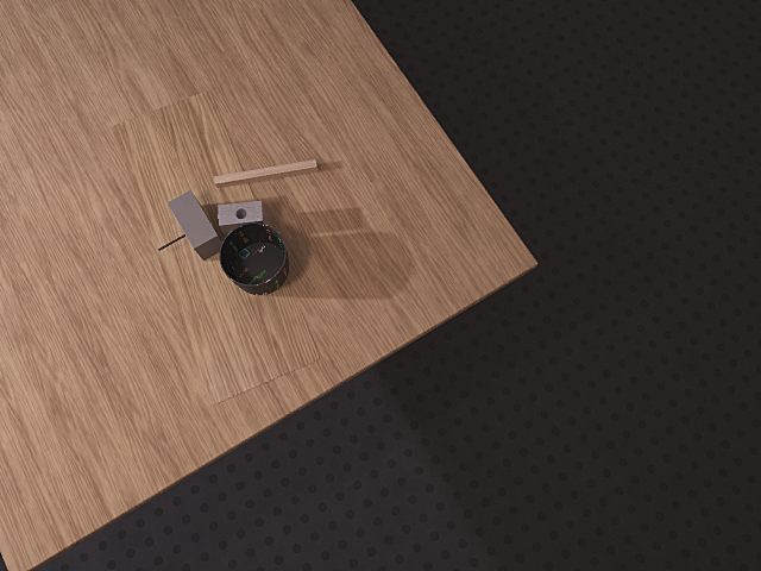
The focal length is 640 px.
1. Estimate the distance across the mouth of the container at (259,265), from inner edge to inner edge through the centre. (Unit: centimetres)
11.3
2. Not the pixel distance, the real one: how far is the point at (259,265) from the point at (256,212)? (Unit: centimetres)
10.4
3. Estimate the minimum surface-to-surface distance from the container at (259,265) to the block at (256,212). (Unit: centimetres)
0.7
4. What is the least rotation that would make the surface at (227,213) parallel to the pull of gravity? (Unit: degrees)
90
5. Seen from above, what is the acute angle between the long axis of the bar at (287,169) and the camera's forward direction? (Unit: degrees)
79
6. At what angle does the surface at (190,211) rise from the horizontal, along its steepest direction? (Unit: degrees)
0
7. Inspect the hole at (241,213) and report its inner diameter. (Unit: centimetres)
2.0
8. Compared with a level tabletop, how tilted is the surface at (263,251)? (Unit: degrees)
0
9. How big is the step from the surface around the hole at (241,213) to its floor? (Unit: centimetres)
2.5
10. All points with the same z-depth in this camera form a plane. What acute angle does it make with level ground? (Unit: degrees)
16
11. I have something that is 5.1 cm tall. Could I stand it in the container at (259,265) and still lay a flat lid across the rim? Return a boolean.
true
